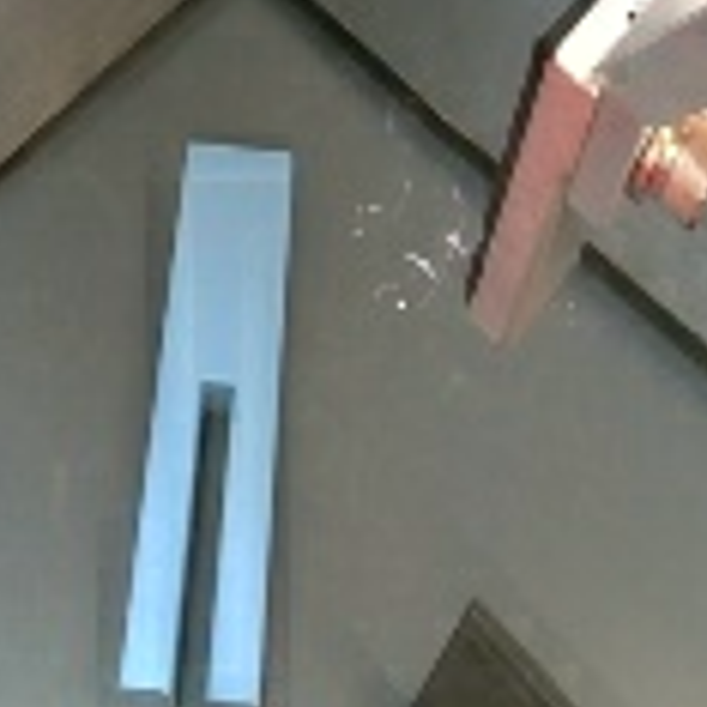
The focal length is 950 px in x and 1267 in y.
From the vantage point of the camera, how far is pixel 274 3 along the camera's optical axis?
396 mm

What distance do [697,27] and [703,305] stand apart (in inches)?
9.78

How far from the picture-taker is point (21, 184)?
34.5cm

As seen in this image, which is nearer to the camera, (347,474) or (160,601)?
(160,601)

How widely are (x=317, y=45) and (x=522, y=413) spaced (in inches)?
5.66

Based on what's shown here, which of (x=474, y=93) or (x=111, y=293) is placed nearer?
(x=111, y=293)

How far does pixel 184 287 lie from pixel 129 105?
81 millimetres

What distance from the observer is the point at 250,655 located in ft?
0.89

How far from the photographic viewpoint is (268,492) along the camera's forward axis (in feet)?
0.96

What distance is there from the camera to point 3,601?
28.4cm

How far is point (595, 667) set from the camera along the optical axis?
30.0 centimetres

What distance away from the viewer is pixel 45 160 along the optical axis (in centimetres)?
35.0

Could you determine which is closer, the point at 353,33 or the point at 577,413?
the point at 577,413

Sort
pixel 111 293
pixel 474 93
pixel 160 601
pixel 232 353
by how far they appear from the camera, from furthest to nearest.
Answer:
pixel 474 93
pixel 111 293
pixel 232 353
pixel 160 601

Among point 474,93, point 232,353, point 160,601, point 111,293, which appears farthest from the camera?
point 474,93

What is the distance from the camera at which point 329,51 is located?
38.8cm

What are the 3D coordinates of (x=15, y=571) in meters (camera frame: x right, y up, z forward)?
(-0.105, -0.051, 0.288)

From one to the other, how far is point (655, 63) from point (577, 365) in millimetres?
240

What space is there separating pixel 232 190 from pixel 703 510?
0.572ft

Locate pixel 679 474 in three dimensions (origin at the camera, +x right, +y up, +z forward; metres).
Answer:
(0.105, -0.029, 0.329)

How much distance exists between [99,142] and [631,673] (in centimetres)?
23.0

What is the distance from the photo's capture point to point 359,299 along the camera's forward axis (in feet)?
1.12

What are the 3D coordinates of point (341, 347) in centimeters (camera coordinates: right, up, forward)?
(-0.5, 0.2, 33.3)
